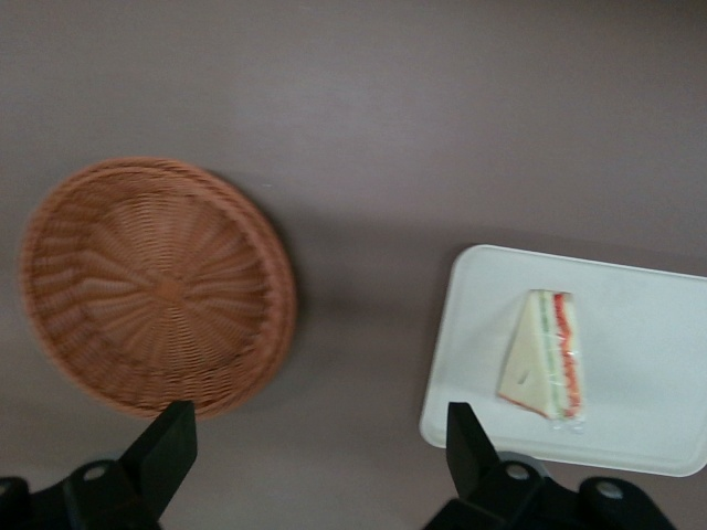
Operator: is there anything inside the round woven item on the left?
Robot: No, it's empty.
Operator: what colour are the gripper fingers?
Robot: Black
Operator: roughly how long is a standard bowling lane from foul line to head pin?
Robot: About 60 feet (18 m)
Operator: How far does the camera sit from the surface at (266, 420)? Report lengths in cm. Don't use digits.
Robot: fifty-four centimetres
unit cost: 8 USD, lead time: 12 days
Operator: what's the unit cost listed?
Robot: The unit cost is 8 USD.
Operator: What's the camera's distance to the basket near (155, 285)? Report lengths in cm. Don't use digits.
Robot: forty-nine centimetres
Operator: Which has more distance from the camera: the surface at (180, 403) or the brown tabletop near (365, 133)?
Robot: the brown tabletop near (365, 133)
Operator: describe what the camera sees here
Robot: A round wicker basket sits on the left and a white tray holding a wedge-shaped sandwich is on the right, with black gripper parts along the bottom edge.
Operator: Is the surface at (356, 421) further away from the camera than the sandwich near (545, 357)?
Robot: yes
